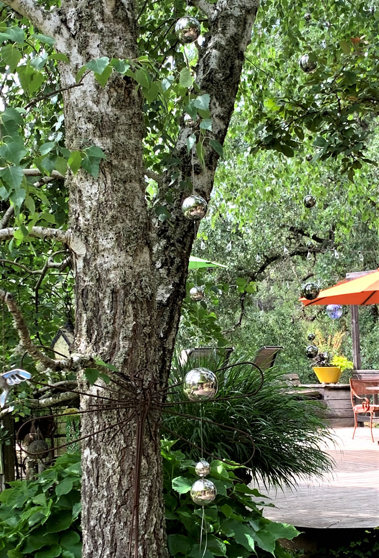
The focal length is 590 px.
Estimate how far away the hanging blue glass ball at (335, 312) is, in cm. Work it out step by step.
Opposite edges: (326, 312), (342, 312)
Real size ≈ 26.2 cm
Apparent size = 342 - 326 = 16 px
Distance = focal length × real size / apparent size = 590 × 26.2 / 16 = 966.1 cm
